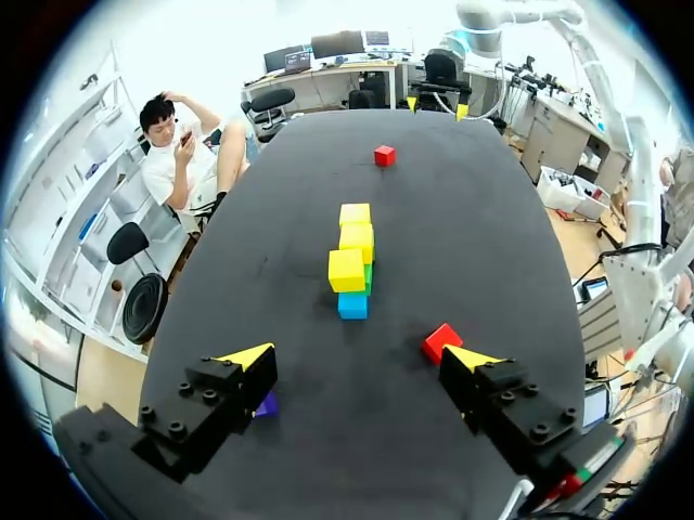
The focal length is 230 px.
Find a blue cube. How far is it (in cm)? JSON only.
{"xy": [352, 303], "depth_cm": 24.4}
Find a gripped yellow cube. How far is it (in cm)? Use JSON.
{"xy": [352, 213], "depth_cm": 23.6}
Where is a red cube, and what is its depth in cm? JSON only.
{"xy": [445, 335], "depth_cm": 21.8}
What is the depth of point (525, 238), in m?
0.305
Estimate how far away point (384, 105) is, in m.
2.004
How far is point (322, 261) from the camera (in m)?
0.318
